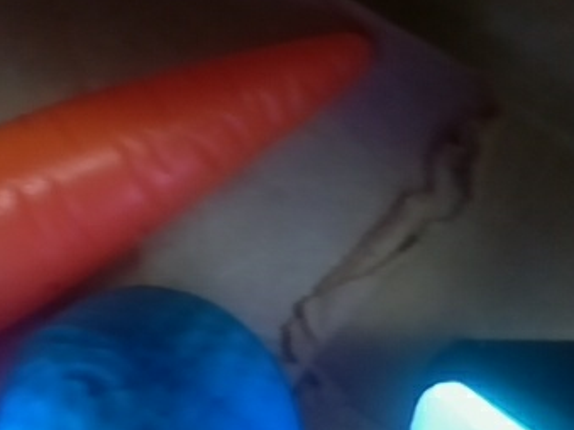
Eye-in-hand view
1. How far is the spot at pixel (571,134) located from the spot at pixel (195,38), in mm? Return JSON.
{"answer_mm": 68}
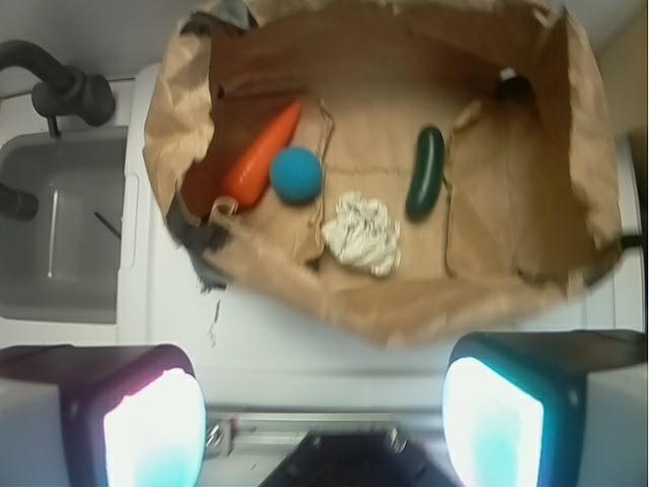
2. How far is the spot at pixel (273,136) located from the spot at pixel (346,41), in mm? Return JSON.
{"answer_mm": 91}
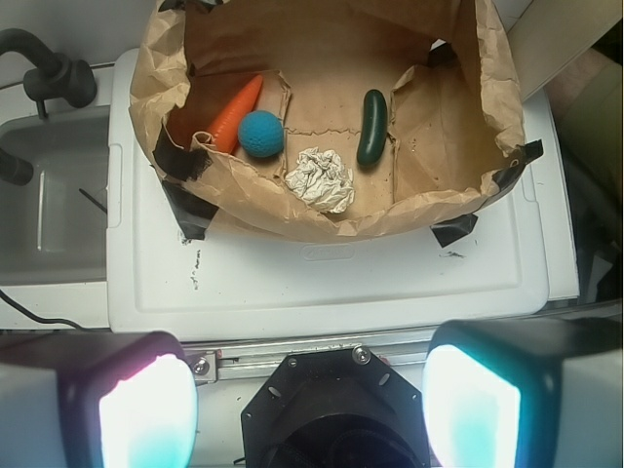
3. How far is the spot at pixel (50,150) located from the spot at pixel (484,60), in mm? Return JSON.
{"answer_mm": 410}
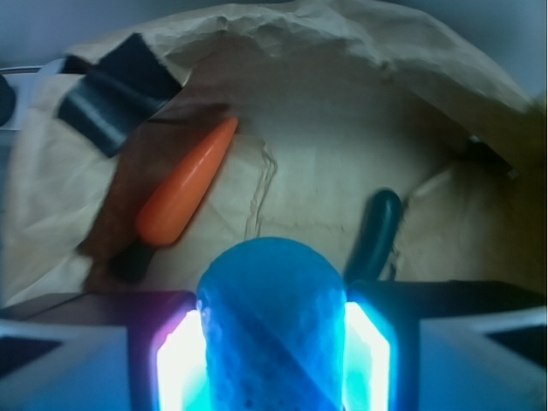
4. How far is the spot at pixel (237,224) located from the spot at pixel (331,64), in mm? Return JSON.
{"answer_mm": 116}
